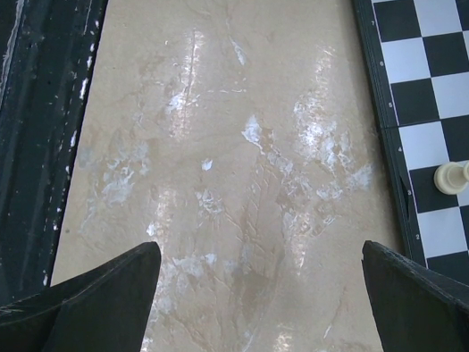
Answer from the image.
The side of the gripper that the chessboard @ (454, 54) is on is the right.
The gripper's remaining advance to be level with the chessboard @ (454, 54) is 7.9 inches.
